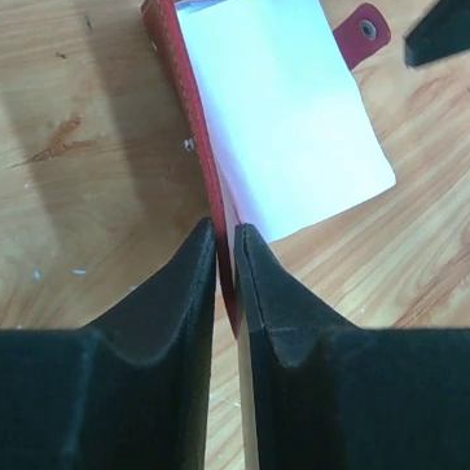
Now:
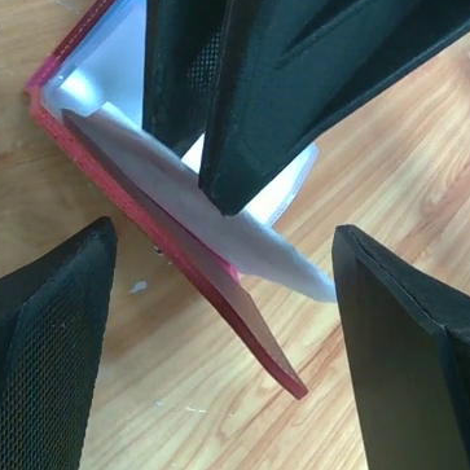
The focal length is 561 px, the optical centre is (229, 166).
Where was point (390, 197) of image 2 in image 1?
[435, 222]
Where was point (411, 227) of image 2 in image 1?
[452, 254]
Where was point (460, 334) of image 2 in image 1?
on the gripper
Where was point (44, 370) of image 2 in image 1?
on the gripper
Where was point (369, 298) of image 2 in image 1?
on the gripper
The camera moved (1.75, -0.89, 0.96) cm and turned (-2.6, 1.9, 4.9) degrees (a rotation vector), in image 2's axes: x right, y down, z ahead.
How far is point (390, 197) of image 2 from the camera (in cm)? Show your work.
In image 1: (435, 222)
Lens distortion: small
Corrected for the turn = (435, 222) rotated by (2.6, -1.9, -4.9) degrees = (416, 179)
Shift in x = 416 - 390 = 26 px
Pixels from centre = 416 - 229 = 187 px
Depth = (focal length * move right - pixels from centre * move ahead) / shift = (561 * 1.75 - 187 * 0.96) / 26 = (981.75 - 179.52) / 26 = 802.23 / 26 = 30.9 cm
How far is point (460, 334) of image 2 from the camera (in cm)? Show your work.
In image 1: it moves with the camera, so can't triangulate
Depth by eye ≈ 7.5 cm
